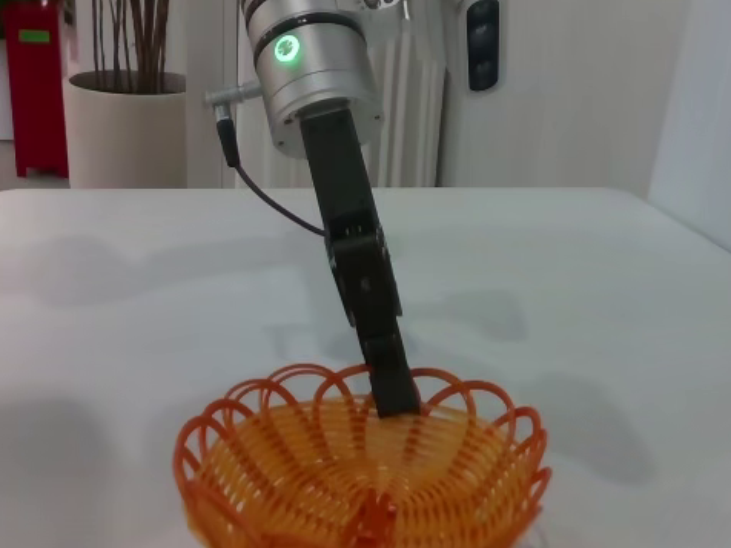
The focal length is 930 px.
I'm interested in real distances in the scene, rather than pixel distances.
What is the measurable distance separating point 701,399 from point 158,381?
0.299m

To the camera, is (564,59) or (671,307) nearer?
(671,307)

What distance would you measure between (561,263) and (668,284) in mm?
80

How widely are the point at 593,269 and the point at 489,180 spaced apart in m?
0.682

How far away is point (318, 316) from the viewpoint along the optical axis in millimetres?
594

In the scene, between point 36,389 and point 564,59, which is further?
point 564,59

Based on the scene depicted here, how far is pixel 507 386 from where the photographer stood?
520 millimetres

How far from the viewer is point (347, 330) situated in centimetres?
57.7

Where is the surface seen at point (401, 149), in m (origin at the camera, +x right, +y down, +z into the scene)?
(0.065, -0.226, 1.684)

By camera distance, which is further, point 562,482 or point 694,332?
point 694,332

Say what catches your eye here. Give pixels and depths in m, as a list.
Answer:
- basket [360,525]: 0.360 m

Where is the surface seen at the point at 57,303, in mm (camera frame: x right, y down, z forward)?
(-196, 19, 595)

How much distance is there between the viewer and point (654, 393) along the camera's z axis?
0.522 m

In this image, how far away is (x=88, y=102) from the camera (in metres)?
2.260

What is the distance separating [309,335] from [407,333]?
0.062 m

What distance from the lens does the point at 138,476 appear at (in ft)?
1.388

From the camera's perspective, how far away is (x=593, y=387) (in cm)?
52.4

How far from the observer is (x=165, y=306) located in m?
0.597
